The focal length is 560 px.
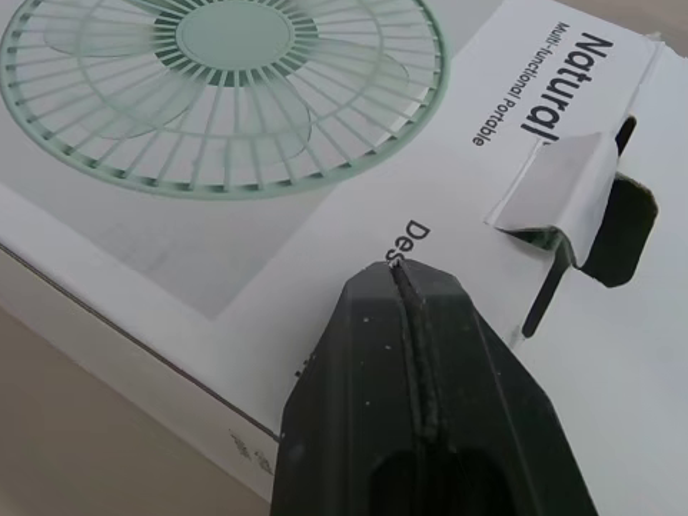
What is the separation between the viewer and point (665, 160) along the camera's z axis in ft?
0.43

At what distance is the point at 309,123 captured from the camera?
0.402 feet

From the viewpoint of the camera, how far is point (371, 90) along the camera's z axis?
0.13 metres

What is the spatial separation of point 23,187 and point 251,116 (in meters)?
0.05

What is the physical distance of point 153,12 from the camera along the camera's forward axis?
14.2 cm

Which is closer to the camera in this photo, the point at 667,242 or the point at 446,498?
the point at 446,498

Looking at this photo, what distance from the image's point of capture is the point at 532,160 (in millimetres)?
121

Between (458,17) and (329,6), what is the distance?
35 millimetres

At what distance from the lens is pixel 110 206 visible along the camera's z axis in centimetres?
10.7

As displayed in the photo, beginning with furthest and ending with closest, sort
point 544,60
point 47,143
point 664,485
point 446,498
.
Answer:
point 544,60 > point 47,143 > point 664,485 > point 446,498

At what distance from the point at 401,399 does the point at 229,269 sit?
4.9cm

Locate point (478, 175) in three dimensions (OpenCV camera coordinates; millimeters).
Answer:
(28, -17, 117)

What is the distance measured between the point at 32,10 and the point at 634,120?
152 mm

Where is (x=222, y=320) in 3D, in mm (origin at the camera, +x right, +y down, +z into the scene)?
(-20, 10, 95)

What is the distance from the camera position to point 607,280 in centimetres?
11.2

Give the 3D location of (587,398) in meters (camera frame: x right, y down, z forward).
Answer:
(0.042, 0.024, 0.096)

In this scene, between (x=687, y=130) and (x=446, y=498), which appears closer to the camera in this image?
(x=446, y=498)

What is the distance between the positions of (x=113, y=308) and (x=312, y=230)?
37mm

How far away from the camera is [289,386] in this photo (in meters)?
0.09

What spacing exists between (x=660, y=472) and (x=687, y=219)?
0.201 feet

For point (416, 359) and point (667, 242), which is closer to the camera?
point (416, 359)

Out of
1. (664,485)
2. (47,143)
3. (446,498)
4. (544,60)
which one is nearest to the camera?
(446,498)

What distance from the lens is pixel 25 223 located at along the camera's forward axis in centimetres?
10.4
